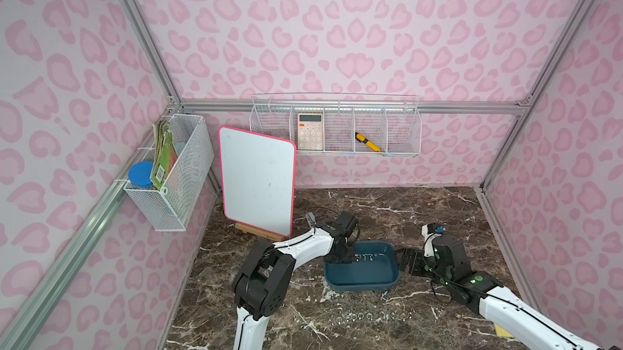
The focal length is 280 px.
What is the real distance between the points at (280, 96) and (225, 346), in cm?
81.5
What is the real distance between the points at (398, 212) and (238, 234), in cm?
63.7
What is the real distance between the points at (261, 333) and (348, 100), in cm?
77.3
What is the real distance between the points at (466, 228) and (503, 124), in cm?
41.2
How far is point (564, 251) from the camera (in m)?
0.861
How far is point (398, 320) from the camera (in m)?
0.867
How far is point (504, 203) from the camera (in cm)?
116.0
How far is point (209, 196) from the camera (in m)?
1.226
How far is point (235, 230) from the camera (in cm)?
108.6
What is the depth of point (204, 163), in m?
0.920
